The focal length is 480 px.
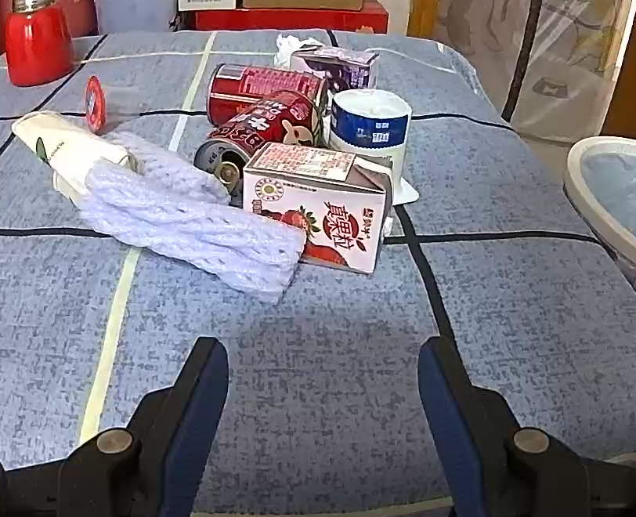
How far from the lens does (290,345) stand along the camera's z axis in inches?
8.40

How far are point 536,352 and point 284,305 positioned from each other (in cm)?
12.5

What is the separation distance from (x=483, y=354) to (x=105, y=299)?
18.5cm

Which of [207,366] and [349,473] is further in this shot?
[349,473]

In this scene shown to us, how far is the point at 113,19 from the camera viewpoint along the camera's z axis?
825 millimetres

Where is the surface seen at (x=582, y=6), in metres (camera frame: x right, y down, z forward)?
(0.851, -0.793, 1.219)

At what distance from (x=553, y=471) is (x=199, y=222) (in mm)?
190

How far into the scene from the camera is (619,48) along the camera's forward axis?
4.268 feet

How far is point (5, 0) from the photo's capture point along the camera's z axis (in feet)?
2.219

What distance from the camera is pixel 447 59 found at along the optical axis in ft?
1.864

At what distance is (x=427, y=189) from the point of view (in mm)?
325

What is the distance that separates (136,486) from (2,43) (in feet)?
3.334

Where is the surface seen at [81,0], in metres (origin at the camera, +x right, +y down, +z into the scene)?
(-0.491, -0.519, 0.799)

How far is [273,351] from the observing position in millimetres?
210

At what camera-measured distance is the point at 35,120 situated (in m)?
0.250

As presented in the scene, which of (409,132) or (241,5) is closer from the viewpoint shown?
(409,132)

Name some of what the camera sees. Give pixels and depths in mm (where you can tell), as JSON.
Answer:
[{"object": "strawberry milk carton", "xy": [321, 211], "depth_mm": 236}, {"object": "purple carton", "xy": [337, 66], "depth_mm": 376}, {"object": "blue checked cloth", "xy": [19, 341], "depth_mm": 199}, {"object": "white foam net", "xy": [192, 227]}, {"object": "red jar", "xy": [39, 39], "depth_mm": 423}, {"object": "crumpled paper cup", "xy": [59, 149], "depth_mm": 238}]

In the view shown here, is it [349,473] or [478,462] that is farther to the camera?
[349,473]
